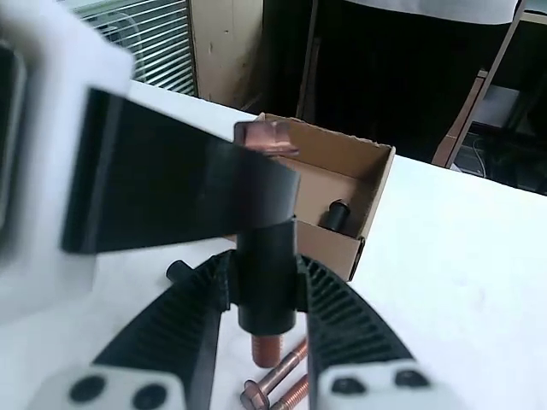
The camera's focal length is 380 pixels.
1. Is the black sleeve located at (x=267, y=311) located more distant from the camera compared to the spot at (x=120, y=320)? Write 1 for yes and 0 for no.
0
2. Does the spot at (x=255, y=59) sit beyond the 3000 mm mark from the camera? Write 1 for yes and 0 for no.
0
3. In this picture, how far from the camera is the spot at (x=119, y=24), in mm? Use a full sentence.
The spot at (x=119, y=24) is at a depth of 930 mm.
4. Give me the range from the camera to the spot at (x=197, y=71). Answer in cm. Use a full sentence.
In camera coordinates, the spot at (x=197, y=71) has a depth of 117.0 cm.
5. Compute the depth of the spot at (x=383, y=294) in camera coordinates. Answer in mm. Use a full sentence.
The depth of the spot at (x=383, y=294) is 327 mm.
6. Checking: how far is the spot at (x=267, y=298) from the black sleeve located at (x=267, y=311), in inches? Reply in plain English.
Straight-line distance, the spot at (x=267, y=298) to the black sleeve located at (x=267, y=311): 0.2 in.
